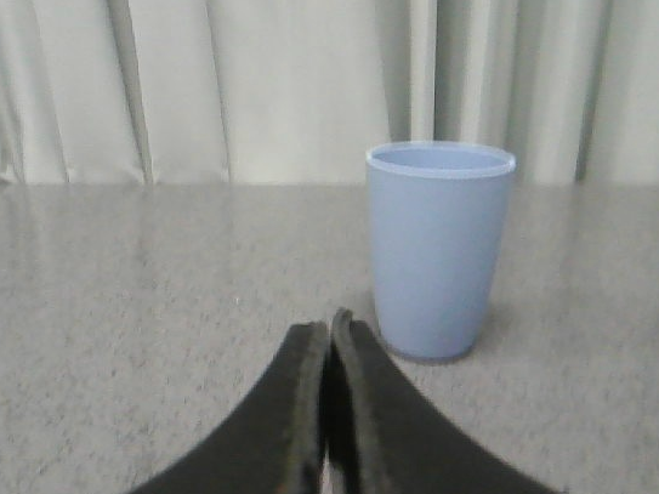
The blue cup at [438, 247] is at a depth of 0.298 m.
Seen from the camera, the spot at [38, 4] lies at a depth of 0.600 m.
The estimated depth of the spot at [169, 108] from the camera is 0.648 m.
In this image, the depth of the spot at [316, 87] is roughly 0.656 m.
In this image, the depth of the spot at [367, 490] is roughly 0.068 m.
